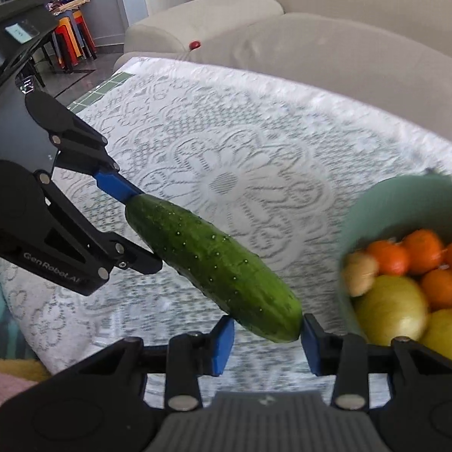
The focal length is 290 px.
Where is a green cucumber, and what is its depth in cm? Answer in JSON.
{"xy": [228, 273], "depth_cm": 13.6}
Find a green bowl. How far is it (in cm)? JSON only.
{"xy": [397, 206], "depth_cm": 24.8}
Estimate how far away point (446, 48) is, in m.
0.674
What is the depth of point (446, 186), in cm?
22.6
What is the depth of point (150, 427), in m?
0.046
